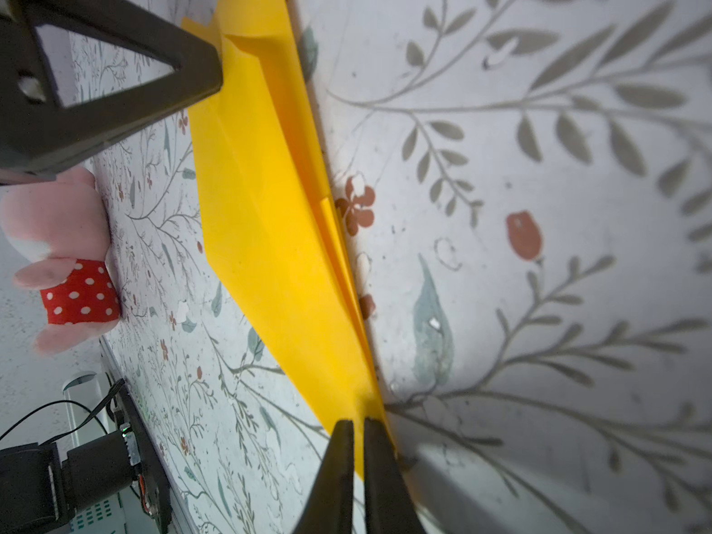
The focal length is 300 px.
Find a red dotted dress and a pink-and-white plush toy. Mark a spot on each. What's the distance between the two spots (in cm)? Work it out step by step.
Red dotted dress: at (79, 301), depth ≈ 33.6 cm
Pink-and-white plush toy: at (52, 214), depth ≈ 31.8 cm
Difference in the image plane ≈ 8.8 cm
Depth difference = 33.6 - 31.8 = 1.8 cm
Distance = sqrt(difference in the image plane^2 + depth difference^2) = sqrt(8.8^2 + 1.8^2) = 9.0 cm
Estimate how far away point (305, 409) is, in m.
0.124
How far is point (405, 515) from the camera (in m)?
0.060
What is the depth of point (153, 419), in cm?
32.7
